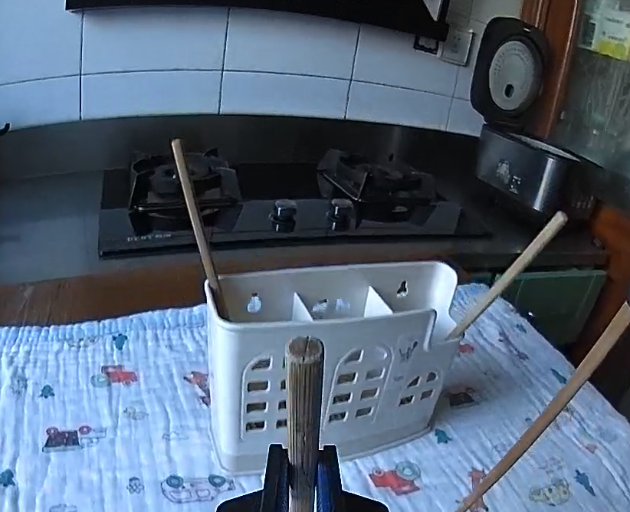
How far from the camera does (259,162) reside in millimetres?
1152

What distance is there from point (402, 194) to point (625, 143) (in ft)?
2.16

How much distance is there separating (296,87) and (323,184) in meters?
0.28

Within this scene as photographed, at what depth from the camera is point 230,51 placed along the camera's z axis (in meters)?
1.02

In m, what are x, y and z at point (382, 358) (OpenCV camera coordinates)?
(0.047, 0.069, 0.317)

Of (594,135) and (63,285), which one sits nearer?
(63,285)

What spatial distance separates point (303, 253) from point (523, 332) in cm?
35.0

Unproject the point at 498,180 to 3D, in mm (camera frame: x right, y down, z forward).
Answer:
(437, -193, 1072)

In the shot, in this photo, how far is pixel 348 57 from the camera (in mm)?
1130

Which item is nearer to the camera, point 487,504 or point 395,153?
point 487,504

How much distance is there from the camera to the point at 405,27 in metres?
1.07

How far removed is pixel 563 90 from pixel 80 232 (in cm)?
127.3

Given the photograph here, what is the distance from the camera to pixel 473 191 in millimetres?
1199

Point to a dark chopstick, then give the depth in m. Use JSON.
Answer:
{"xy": [303, 398], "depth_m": 0.098}

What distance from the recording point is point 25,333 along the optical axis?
0.44 metres

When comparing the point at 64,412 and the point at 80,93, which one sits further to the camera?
the point at 80,93

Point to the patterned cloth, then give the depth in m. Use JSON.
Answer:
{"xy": [16, 459], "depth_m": 0.302}

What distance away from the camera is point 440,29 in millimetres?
1105

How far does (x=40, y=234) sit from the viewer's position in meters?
0.69
